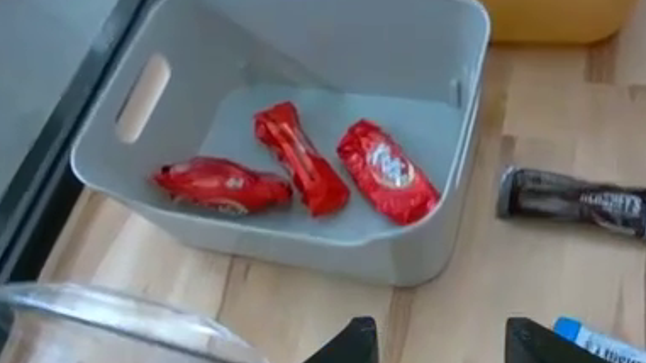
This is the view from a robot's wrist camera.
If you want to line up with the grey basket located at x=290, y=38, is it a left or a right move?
left
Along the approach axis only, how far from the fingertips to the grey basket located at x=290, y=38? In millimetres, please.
258 millimetres
